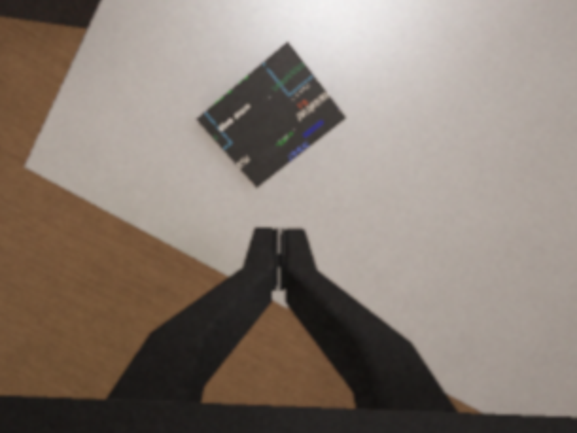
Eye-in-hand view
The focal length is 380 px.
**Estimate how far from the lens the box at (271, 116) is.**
Depth: 30.6 cm.

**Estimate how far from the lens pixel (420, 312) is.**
Depth: 42.9 cm.

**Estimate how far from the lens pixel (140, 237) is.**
Depth: 134.1 cm.

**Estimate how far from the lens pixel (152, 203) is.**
Depth: 36.6 cm.

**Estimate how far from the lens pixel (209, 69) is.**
Depth: 31.8 cm.

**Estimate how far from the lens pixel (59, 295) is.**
Depth: 142.2 cm.

